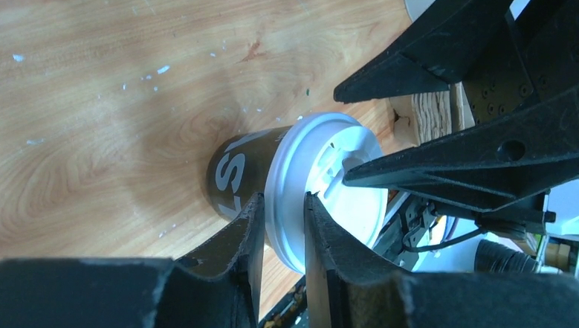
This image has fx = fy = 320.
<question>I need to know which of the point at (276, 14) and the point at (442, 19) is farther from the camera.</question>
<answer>the point at (276, 14)</answer>
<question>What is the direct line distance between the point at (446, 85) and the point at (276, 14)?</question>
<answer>5.7 in</answer>
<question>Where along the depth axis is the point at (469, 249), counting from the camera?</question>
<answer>26.0 in</answer>
